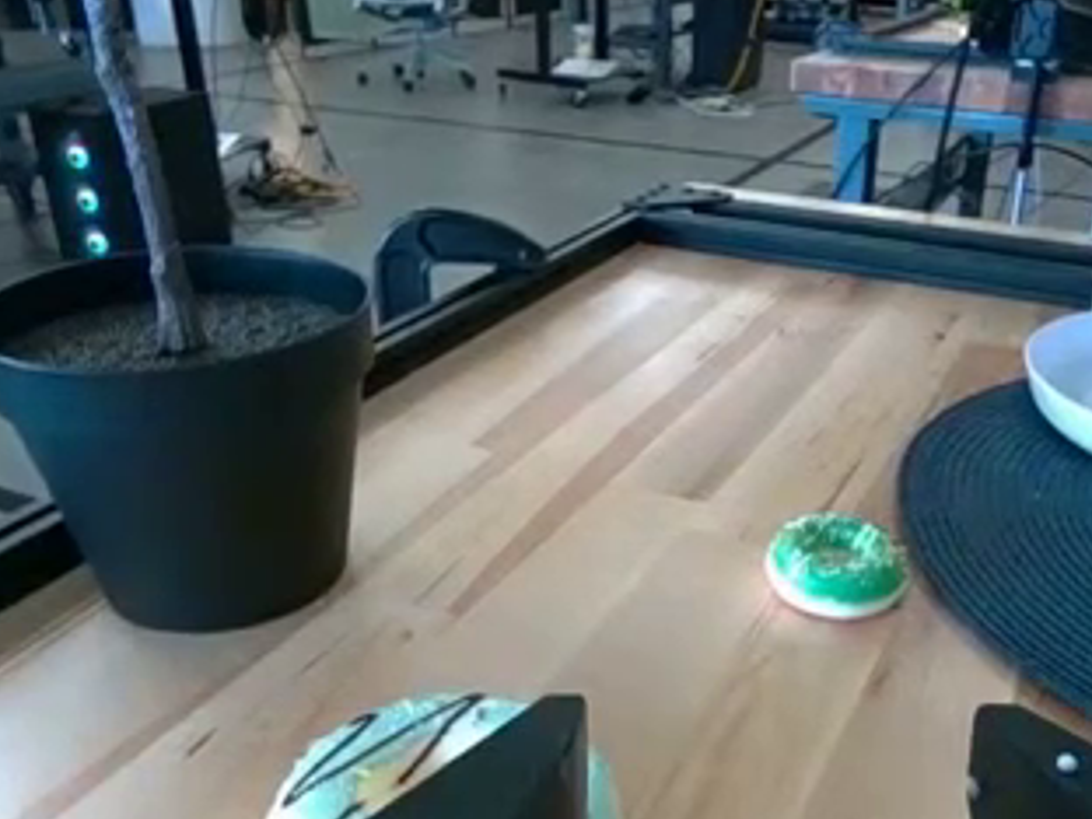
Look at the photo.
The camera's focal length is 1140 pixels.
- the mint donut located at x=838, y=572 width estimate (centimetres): 4.8
